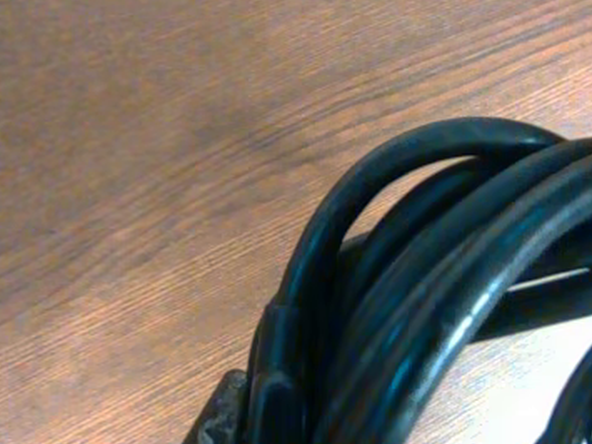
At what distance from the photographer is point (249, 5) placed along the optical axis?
1.012 ft

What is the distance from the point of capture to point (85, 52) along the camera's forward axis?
0.291 m

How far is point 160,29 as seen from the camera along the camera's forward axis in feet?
0.980

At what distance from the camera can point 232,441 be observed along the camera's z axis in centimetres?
7.0

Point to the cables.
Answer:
(486, 242)

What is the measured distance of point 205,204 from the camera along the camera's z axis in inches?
11.37

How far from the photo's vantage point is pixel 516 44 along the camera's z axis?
332 millimetres

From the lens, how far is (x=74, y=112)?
285 millimetres

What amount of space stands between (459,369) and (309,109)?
0.547ft

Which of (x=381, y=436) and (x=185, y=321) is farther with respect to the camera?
(x=185, y=321)

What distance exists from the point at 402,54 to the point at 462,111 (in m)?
0.049

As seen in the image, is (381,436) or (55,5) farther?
(55,5)

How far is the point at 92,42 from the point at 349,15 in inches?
5.76

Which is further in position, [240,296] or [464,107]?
[464,107]

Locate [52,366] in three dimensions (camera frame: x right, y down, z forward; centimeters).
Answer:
(-11.9, 7.0, 26.6)

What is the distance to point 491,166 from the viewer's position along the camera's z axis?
0.265 ft

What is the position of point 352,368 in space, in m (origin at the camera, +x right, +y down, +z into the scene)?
(0.007, 0.019, 0.071)
